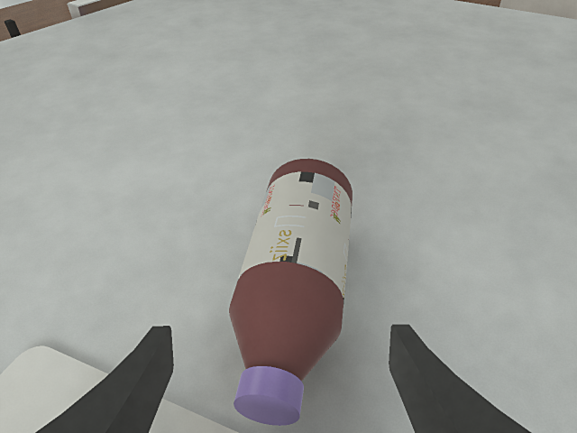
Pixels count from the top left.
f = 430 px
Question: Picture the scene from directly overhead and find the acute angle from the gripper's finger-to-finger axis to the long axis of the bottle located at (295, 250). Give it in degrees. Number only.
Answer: 80

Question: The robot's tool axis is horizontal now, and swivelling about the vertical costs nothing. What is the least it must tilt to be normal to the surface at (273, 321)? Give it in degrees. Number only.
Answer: 61

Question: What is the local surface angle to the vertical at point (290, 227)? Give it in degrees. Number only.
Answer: 85

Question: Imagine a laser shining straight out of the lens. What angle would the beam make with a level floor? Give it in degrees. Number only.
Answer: 42

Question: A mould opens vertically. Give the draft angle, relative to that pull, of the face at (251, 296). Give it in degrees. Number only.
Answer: 48

